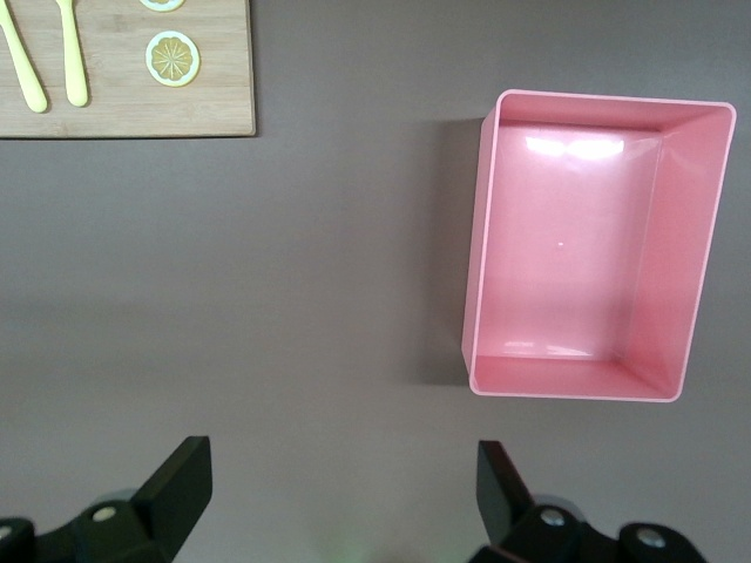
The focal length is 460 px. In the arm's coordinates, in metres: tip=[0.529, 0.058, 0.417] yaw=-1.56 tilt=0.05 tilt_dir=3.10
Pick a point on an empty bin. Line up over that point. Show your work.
Empty bin: pixel (474, 293)
Going straight down, the gripper lands at: (367, 274)
Gap right in the image ≈ 0.124 m
Gap up in the image ≈ -0.016 m
Image right, in the arm's axes = (cos(yaw), sin(yaw)) = (cos(-1.56), sin(-1.56)) = (0.011, -1.000)
Image up, in the arm's axes = (-sin(yaw), cos(yaw)) = (1.000, 0.011)
Move = gap right × image right + gap up × image up = 0.124 × (0.011, -1.000) + (-0.016) × (1.000, 0.011) = (-0.015, -0.124) m
New position = tip + move = (0.529, 0.058) + (-0.015, -0.124) = (0.514, -0.066) m
Length of the move = √((-0.015)² + (-0.124)²) = 0.125 m
Lined up to begin with (within 0.02 m)? 0.125 ≥ 0.02, so no
